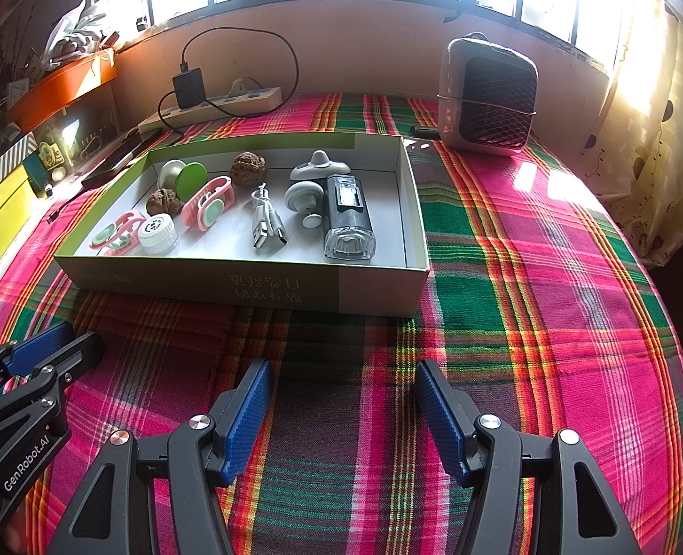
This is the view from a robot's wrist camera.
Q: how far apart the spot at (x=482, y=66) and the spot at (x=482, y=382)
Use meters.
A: 0.279
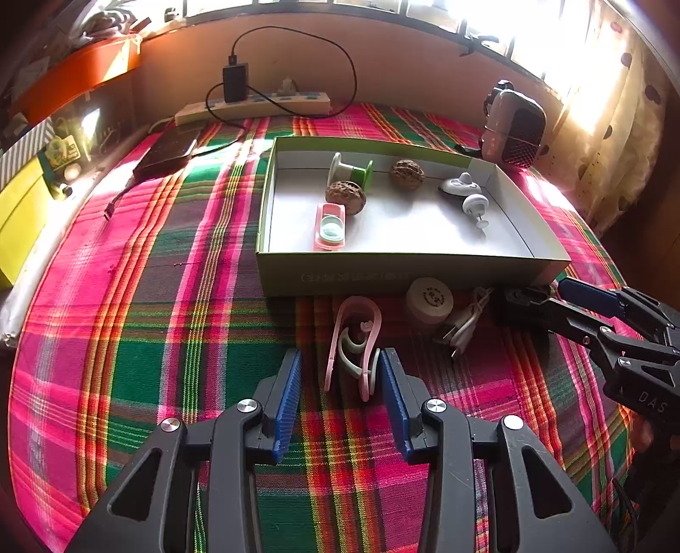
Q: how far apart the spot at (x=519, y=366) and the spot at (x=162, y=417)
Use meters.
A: 0.210
